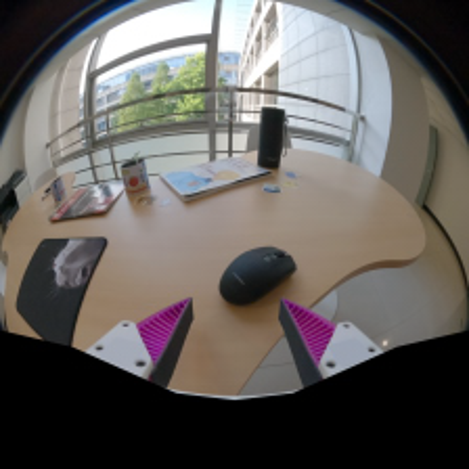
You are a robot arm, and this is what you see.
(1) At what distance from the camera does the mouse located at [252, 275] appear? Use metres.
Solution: Around 0.206 metres.
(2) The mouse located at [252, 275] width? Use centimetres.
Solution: Maybe 5.1 centimetres.
